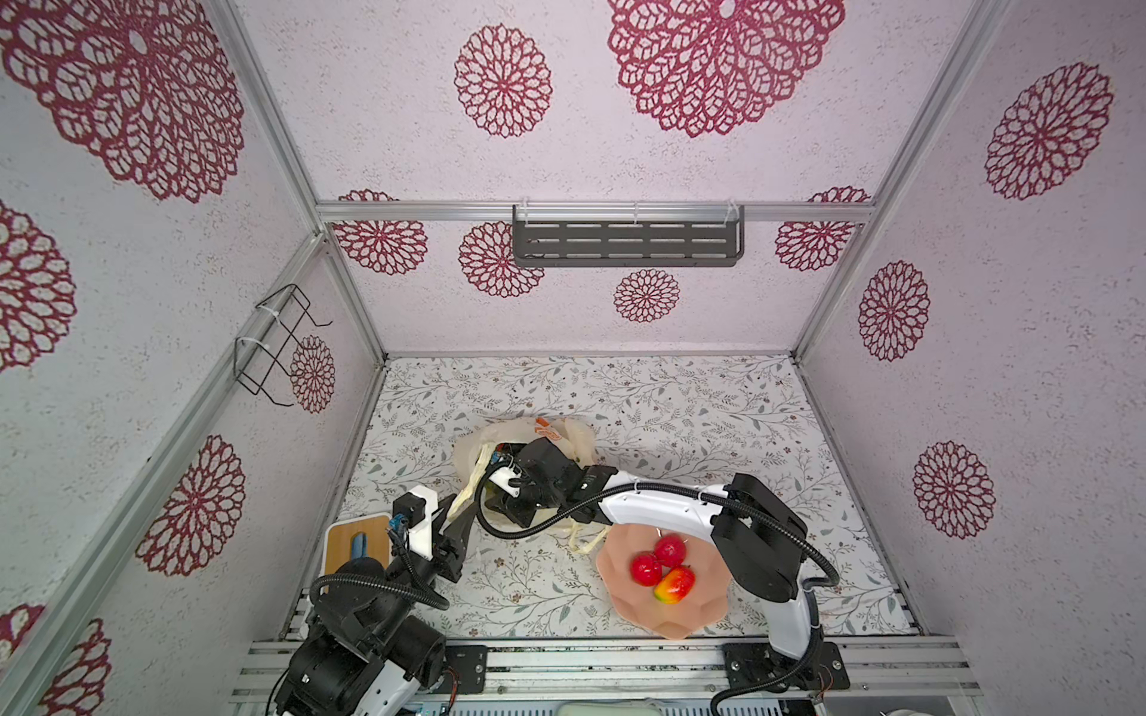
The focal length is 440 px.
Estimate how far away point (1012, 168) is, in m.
0.68
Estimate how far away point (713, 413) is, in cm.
111.2
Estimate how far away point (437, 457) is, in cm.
103.1
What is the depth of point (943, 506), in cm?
81.9
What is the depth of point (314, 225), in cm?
94.3
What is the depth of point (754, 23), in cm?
71.8
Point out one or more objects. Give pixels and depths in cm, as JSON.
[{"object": "red yellow mango", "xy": [676, 584], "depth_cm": 80.3}]
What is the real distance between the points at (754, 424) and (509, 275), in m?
0.70
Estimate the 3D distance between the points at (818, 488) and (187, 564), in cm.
116.3
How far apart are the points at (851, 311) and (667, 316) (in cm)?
43.8
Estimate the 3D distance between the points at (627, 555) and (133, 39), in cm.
104.5
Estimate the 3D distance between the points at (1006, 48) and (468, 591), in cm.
126.9
